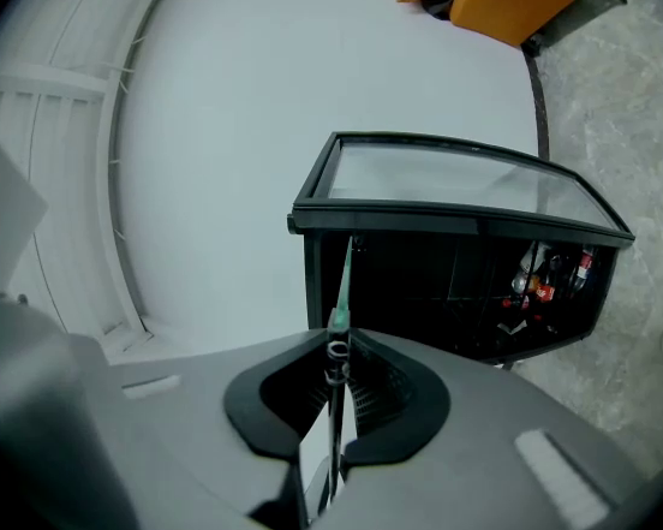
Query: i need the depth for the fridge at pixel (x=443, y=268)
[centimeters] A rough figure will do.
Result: approximately 60 cm
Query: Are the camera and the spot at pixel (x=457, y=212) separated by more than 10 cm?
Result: yes
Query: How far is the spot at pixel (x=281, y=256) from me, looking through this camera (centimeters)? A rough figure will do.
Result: approximately 81 cm
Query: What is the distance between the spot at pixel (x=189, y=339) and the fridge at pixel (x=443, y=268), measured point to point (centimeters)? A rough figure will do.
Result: approximately 172 cm
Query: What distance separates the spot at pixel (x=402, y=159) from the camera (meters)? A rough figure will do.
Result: approximately 0.42 m
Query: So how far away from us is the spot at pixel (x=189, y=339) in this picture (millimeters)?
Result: approximately 1189 mm
